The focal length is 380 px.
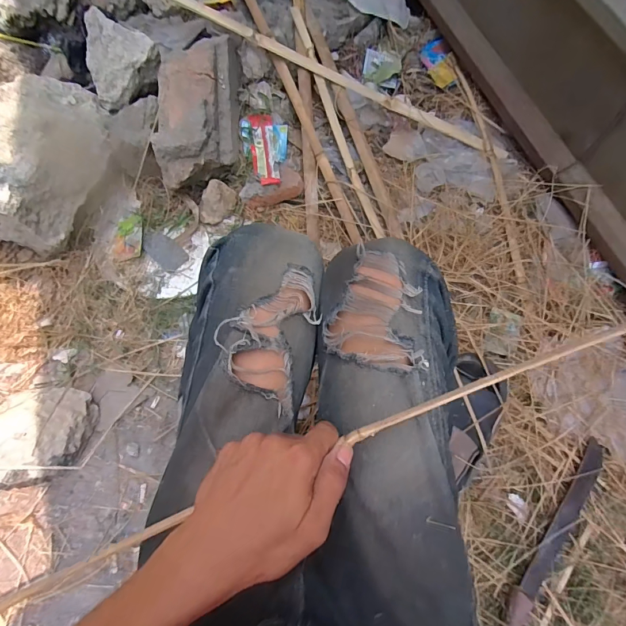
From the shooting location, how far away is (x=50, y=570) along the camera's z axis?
0.689 meters

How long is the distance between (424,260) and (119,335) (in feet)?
2.250

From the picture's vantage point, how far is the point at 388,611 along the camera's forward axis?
330mm

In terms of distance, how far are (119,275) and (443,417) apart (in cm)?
74.8

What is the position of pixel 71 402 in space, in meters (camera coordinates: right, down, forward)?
(-0.458, 0.169, 0.725)

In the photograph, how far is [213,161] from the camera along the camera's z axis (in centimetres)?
79.6

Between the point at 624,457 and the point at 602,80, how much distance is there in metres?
0.681

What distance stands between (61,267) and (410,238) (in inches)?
29.72

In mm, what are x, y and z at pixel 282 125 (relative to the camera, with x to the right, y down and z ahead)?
(-71, -445, 907)

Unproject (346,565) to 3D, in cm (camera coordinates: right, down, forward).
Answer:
(3.2, 24.2, 36.7)

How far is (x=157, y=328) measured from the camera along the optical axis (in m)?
0.813

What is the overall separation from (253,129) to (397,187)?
36.2 cm

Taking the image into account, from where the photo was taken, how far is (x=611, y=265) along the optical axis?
30.29 inches

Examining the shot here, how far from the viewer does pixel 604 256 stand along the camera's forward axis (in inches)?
30.56

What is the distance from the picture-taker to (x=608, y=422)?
0.729m

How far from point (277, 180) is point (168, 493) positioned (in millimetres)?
660

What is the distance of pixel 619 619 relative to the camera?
2.060 ft

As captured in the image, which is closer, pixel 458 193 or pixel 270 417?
pixel 270 417

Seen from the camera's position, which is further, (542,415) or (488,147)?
(488,147)

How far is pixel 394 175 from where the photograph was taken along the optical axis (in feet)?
2.926

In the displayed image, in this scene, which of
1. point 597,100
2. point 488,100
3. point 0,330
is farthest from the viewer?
point 488,100

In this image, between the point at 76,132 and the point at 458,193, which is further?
the point at 458,193

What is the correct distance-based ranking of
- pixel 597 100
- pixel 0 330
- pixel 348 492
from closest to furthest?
pixel 348 492
pixel 597 100
pixel 0 330
